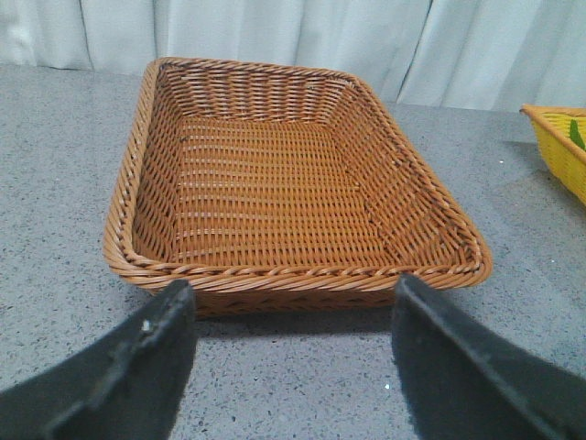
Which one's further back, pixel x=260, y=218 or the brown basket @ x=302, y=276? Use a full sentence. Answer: When pixel x=260, y=218 and the brown basket @ x=302, y=276 are compared by camera distance, the farther is pixel x=260, y=218.
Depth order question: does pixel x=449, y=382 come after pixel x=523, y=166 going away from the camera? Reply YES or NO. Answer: NO
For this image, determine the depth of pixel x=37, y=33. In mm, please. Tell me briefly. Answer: The photo places pixel x=37, y=33 at a depth of 549 mm.
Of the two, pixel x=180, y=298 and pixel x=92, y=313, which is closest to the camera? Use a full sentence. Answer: Of pixel x=92, y=313 and pixel x=180, y=298, the one nearer the lens is pixel x=180, y=298.
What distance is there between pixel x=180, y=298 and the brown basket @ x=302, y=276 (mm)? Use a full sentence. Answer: The Euclidean distance from pixel x=180, y=298 to the brown basket @ x=302, y=276 measures 162 mm.
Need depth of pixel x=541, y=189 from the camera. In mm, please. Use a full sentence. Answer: Judging by eye, pixel x=541, y=189 is 521 mm from the camera.
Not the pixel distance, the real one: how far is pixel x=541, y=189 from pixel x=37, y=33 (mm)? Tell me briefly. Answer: The straight-line distance between pixel x=541, y=189 and pixel x=37, y=33 is 622 mm.
